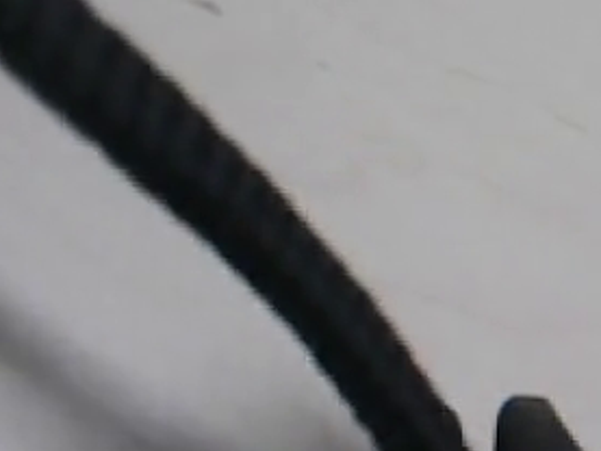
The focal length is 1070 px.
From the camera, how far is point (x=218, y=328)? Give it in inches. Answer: 5.3 in
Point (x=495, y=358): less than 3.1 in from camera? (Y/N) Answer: N
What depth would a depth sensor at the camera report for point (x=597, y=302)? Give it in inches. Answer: 6.5 in
